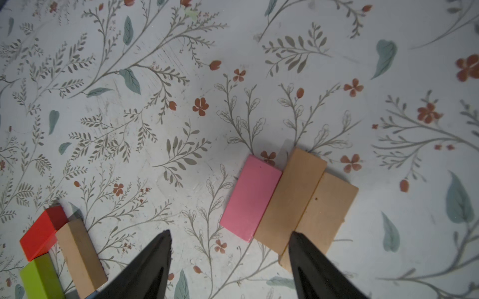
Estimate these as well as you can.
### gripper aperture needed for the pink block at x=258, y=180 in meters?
0.029 m.

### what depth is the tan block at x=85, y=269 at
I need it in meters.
0.177 m.

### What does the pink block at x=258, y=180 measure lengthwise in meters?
0.061 m.

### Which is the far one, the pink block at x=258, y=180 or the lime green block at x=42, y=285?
The lime green block.

